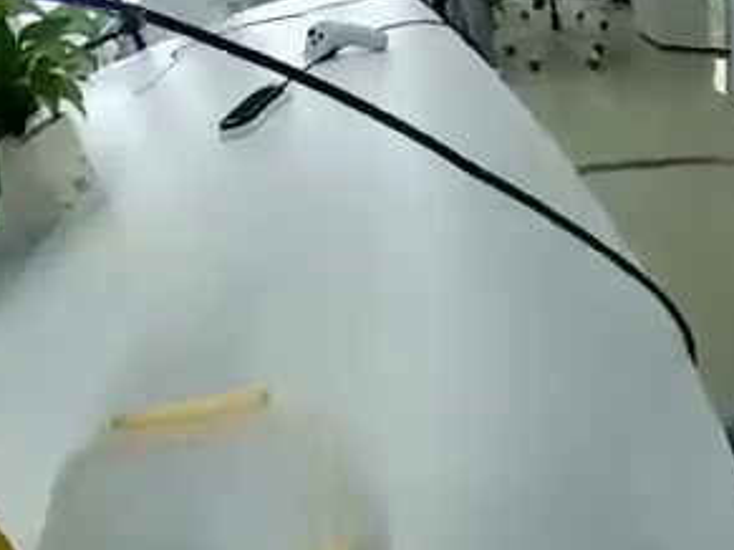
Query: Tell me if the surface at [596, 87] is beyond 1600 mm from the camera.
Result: Yes.
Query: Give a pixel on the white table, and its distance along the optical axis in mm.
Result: [510, 349], 259 mm
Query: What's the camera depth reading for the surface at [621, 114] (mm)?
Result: 2241 mm.
